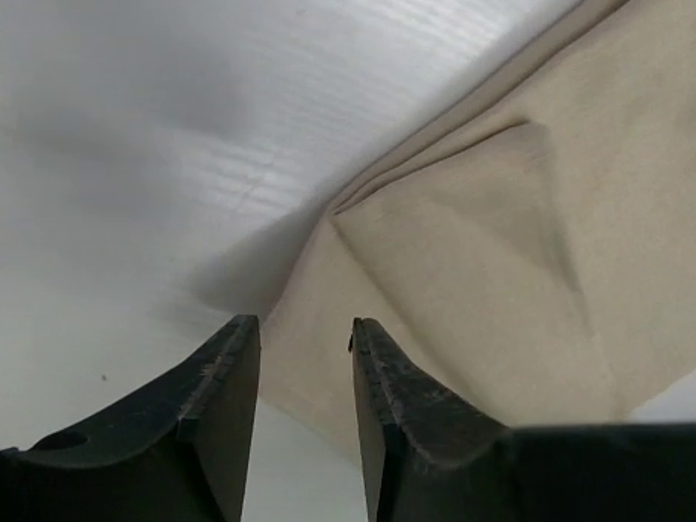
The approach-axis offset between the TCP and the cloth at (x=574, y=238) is 9 cm.
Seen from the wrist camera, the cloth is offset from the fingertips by 11 cm to the right.
